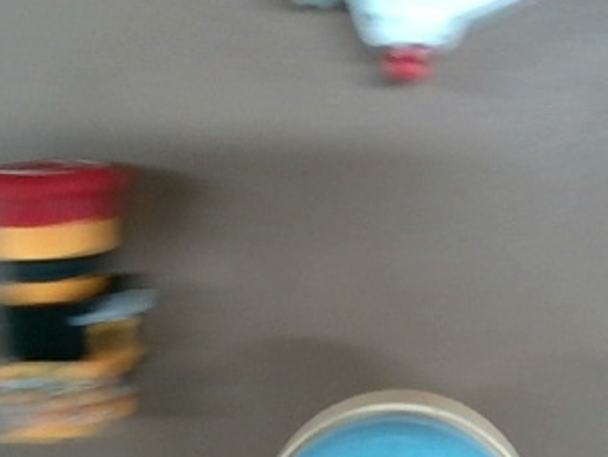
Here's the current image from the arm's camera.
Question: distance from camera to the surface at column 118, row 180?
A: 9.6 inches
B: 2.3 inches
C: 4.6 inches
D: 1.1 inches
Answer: A

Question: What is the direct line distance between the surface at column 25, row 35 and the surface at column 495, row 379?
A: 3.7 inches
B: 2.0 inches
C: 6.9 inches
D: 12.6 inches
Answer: C

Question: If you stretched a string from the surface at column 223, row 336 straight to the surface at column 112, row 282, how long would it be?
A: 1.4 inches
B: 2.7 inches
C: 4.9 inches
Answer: A

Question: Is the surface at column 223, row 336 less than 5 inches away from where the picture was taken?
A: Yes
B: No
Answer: B

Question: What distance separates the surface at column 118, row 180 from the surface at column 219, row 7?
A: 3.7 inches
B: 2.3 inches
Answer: B

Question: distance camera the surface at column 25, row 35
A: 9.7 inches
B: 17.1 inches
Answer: A

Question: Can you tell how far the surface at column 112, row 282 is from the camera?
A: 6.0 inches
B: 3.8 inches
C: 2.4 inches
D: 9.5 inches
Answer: D

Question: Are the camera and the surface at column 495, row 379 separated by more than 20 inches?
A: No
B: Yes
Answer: A

